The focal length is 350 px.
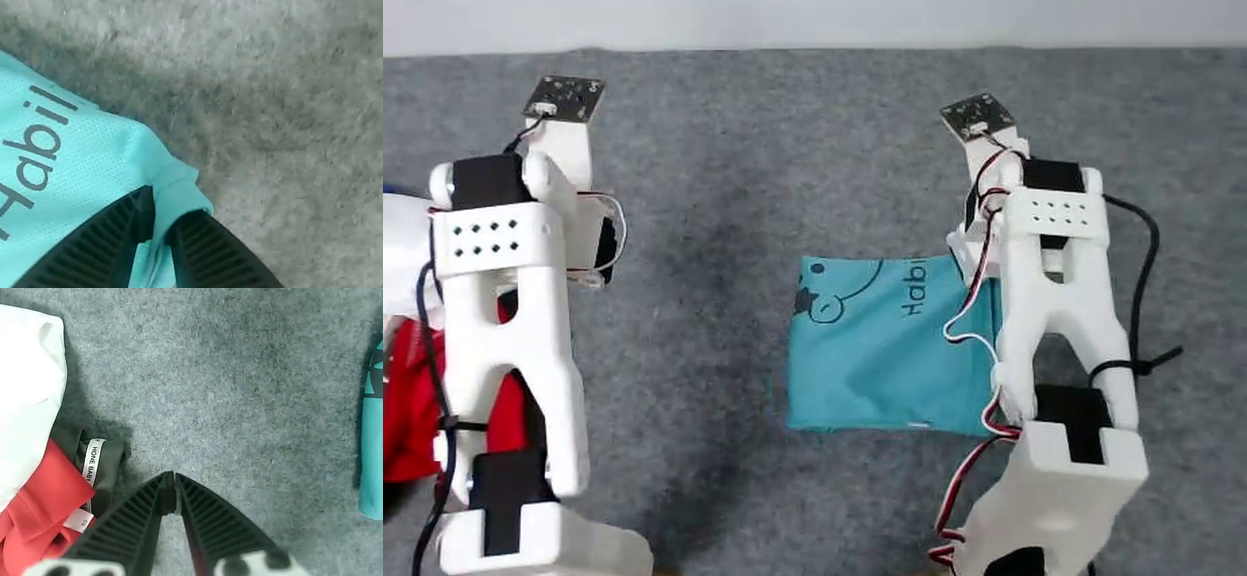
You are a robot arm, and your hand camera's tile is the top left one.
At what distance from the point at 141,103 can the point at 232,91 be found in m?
0.043

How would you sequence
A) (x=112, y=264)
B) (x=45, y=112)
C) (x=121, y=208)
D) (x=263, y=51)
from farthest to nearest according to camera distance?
(x=263, y=51)
(x=45, y=112)
(x=121, y=208)
(x=112, y=264)

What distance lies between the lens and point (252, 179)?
0.184 metres

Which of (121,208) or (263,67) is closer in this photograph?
(121,208)

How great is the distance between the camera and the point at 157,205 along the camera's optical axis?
0.408 ft

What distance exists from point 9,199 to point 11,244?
0.066 feet

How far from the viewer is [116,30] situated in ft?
0.511

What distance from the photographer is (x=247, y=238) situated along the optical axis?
7.61 inches

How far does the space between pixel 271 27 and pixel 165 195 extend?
0.093 m

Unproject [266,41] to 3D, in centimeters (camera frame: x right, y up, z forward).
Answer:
(3.5, 4.7, 16.5)

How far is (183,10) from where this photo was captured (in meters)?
0.157

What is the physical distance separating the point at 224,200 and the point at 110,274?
0.103 m

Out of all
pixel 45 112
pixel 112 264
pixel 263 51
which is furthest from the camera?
pixel 263 51

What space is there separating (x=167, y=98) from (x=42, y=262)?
0.322 feet

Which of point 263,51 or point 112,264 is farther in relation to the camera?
point 263,51

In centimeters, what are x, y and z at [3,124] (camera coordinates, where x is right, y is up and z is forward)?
(-7.8, 0.8, 14.2)

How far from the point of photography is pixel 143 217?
0.119 m

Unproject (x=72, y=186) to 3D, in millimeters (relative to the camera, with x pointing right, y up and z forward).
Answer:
(-51, -18, 149)

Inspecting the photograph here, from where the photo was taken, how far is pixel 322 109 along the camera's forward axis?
0.580 ft

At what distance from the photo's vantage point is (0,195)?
0.486 ft

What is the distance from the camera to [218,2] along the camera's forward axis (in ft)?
0.517

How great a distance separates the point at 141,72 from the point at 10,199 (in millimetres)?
81

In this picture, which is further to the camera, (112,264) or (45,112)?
(45,112)
